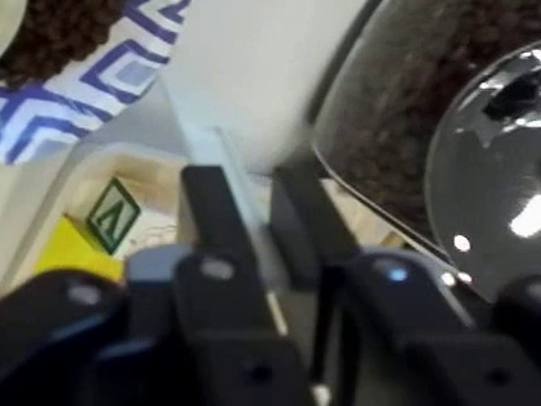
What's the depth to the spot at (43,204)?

45.2 cm.

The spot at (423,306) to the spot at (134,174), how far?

34.2 cm.

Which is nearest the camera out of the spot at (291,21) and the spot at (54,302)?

The spot at (54,302).

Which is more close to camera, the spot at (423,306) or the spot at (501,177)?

The spot at (423,306).

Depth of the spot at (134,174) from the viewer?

45.6 cm.

